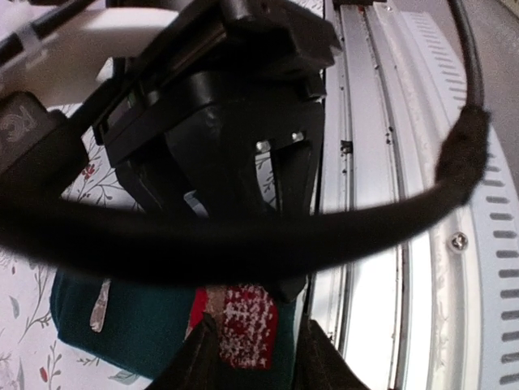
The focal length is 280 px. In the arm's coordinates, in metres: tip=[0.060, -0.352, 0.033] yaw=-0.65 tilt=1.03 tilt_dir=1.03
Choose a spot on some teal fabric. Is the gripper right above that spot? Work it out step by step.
Teal fabric: at (143, 335)
Going straight down, the gripper lands at: (258, 331)
Error right in the picture ≈ -0.061 m
Error up in the picture ≈ -0.004 m
Picture right, in the arm's axes = (cos(yaw), sin(yaw)) = (cos(-0.65), sin(-0.65)) = (0.796, -0.605)
Picture up, in the arm's axes = (-sin(yaw), cos(yaw)) = (0.605, 0.796)
Move = error right · picture right + error up · picture up = -0.061 · (0.796, -0.605) + (-0.004) · (0.605, 0.796) = (-0.051, 0.034) m
New position = tip + move = (0.060, -0.352) + (-0.051, 0.034) = (0.009, -0.318) m
Length of the move = √((-0.051)² + 0.034²) = 0.061 m
Lined up (within 0.02 m)? 0.061 ≥ 0.02, so no
